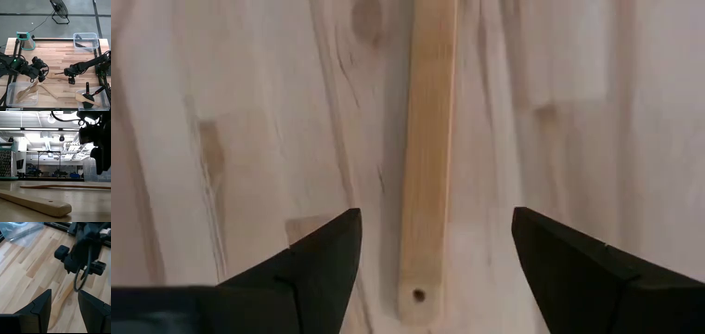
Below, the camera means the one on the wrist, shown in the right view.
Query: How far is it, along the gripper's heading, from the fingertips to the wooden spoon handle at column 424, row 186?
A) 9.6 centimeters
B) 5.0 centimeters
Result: B
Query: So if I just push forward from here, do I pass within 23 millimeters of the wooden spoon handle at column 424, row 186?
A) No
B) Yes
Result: B
